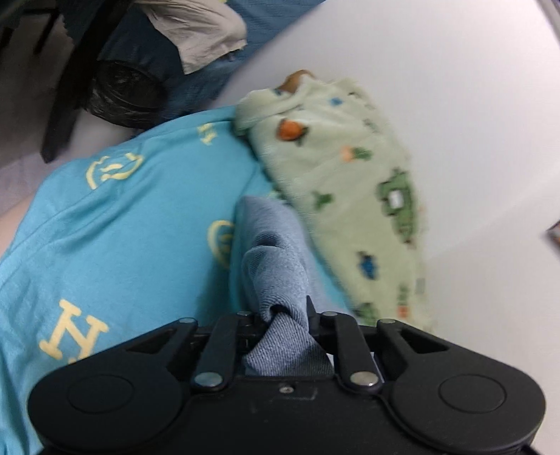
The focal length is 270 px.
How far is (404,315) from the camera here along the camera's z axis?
52.1 centimetres

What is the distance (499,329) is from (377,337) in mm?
969

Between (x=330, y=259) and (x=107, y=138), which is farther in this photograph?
(x=107, y=138)

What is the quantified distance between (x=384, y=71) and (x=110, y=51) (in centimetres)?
91.9

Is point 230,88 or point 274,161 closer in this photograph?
point 274,161

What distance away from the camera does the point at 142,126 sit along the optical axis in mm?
527

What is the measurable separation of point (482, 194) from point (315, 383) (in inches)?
50.88

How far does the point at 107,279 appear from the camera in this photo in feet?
0.546

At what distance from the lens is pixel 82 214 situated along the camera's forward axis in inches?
6.77

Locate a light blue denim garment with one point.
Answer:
(273, 259)

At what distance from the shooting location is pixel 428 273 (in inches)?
44.08

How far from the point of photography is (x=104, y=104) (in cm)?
43.0

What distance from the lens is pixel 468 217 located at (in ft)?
3.321

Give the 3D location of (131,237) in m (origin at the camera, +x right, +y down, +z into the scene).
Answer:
(-0.130, 0.008, 0.204)

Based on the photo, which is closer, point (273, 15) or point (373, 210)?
point (373, 210)

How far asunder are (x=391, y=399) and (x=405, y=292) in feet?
1.849

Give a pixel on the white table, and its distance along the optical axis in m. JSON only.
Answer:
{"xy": [440, 85], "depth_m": 0.779}

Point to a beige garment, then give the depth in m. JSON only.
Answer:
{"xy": [199, 32], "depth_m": 0.464}

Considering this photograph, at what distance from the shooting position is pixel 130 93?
0.556 meters

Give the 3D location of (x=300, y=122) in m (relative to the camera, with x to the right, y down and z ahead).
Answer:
(0.037, -0.192, 0.454)
